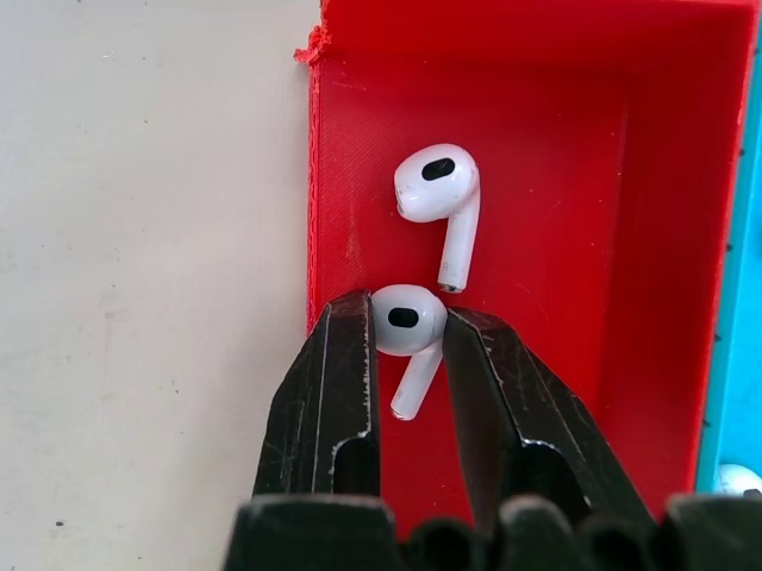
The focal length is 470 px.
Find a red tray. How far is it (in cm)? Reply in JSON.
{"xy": [593, 110], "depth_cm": 10.3}
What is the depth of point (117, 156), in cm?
9.8
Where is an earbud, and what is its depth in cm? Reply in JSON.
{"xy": [437, 179], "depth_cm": 9.2}
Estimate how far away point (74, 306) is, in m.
0.101
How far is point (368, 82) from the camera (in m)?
0.098
